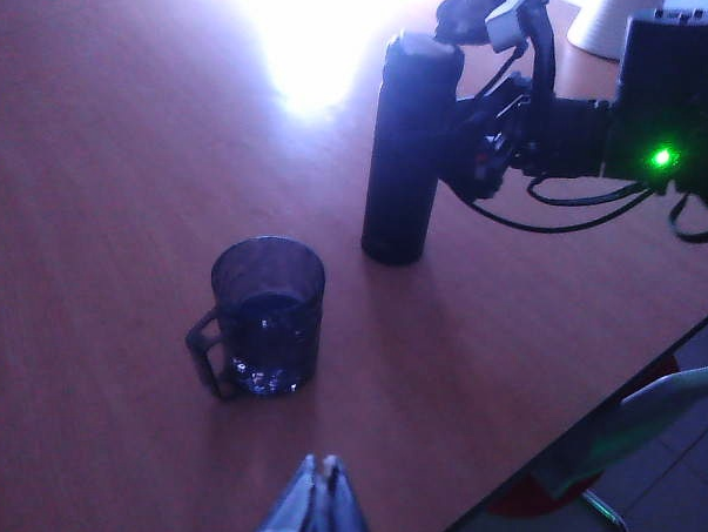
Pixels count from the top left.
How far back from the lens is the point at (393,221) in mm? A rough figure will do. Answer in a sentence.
Measured from the camera, the point at (393,221) is 493 mm away.
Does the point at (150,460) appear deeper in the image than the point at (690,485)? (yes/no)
no
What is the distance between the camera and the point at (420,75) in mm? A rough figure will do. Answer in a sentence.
Looking through the camera, the point at (420,75) is about 399 mm away.
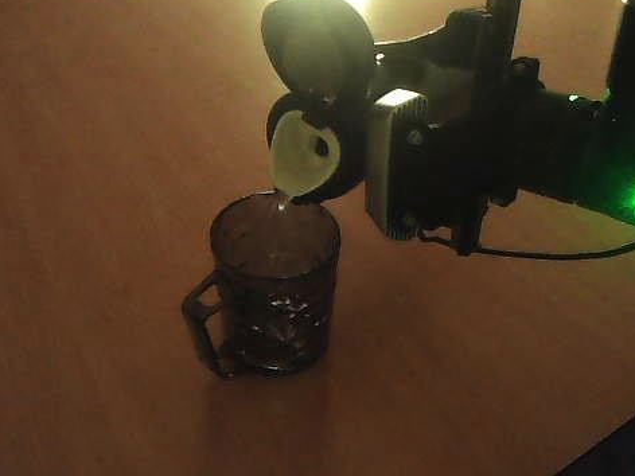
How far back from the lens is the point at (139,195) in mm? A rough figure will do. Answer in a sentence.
Measured from the camera, the point at (139,195) is 547 mm away.
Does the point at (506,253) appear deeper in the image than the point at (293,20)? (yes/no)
yes
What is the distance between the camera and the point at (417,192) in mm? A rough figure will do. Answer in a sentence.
Looking through the camera, the point at (417,192) is about 326 mm away.
